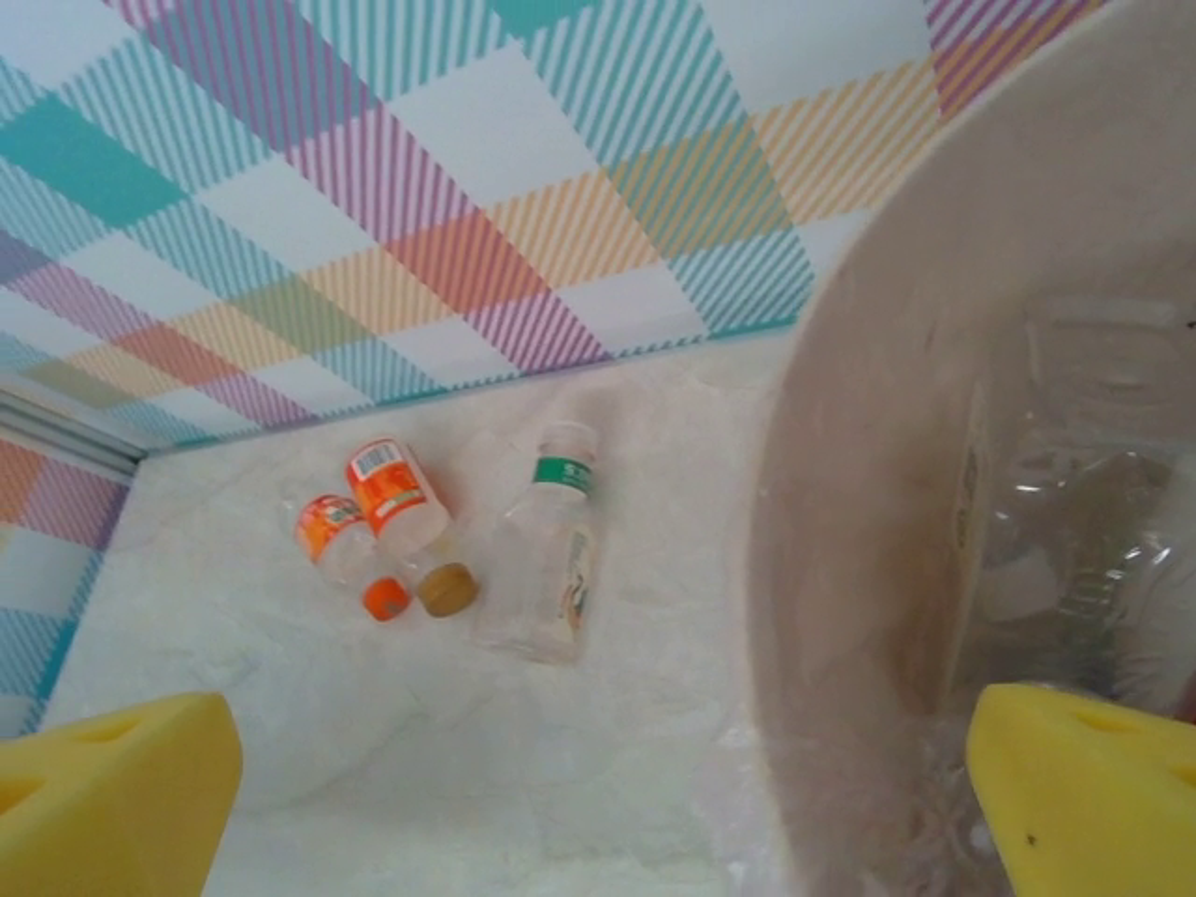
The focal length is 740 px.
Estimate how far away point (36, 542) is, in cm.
83.9
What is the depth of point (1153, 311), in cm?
21.3
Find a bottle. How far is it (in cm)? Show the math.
Position in the image: (533, 608)
Opposite edges: (523, 654), (564, 422)
Apparent span = sqrt((564 - 523)^2 + (654 - 422)^2) = 236 px
True span ≈ 16.4 cm
Distance = focal length * true span / apparent span = 740 * 16.4 / 236 = 51.4 cm
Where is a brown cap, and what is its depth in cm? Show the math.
Position in the image: (445, 589)
Opposite edges: (423, 605), (471, 576)
Apparent span = sqrt((471 - 423)^2 + (605 - 576)^2) = 56 px
True span ≈ 3.9 cm
Distance = focal length * true span / apparent span = 740 * 3.9 / 56 = 51.5 cm
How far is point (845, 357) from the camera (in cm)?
16.4
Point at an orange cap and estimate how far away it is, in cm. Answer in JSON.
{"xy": [384, 598], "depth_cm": 55.9}
